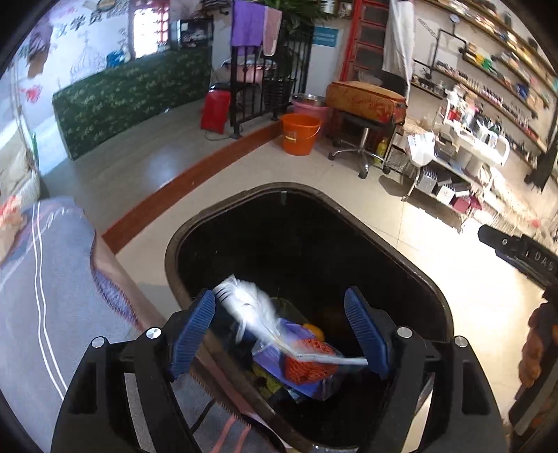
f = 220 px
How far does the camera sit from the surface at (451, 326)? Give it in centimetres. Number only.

14.6

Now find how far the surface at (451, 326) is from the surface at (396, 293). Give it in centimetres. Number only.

8.0

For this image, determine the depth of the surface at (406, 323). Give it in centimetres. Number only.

20.9

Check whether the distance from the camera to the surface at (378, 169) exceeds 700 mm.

Yes.

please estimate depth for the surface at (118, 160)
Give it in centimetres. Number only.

113.2

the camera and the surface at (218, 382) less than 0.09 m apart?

No.

